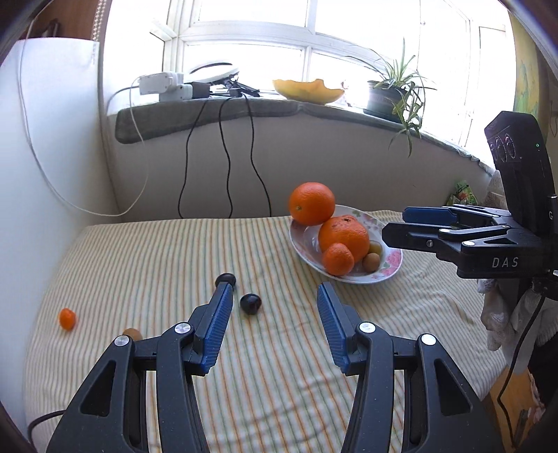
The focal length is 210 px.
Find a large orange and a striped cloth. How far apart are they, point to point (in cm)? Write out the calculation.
Large orange: at (310, 202), depth ≈ 27.9 cm
Striped cloth: at (276, 392), depth ≈ 15.6 cm
Offset in the image plane ≈ 19.2 cm
Depth offset = 27.9 − 15.6 = 12.3 cm
Total distance = √(offset in the image plane² + depth offset²) = √(19.2² + 12.3²) = 22.8 cm
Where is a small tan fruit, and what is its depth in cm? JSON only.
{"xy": [370, 261], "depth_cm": 26.9}
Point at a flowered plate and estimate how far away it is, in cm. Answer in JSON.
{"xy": [303, 236], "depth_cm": 31.5}
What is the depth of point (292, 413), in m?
0.139
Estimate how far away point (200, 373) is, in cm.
6.2
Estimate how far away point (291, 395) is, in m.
0.154
